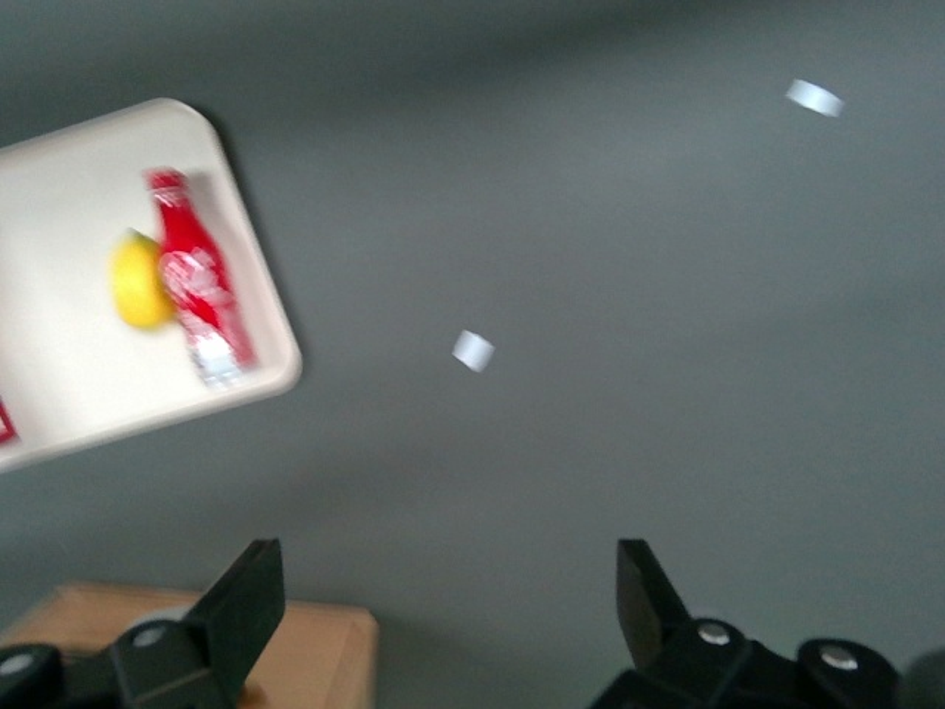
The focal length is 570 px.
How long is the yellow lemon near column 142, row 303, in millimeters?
Looks like 77 millimeters.

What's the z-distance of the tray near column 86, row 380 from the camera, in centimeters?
51.1 centimeters.

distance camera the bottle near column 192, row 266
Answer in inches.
18.2 inches.

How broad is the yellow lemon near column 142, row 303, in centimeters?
4.1 centimeters, roughly.

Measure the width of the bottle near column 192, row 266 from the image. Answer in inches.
Somewhere near 1.9 inches.

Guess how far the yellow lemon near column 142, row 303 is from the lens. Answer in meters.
0.462 meters or so.

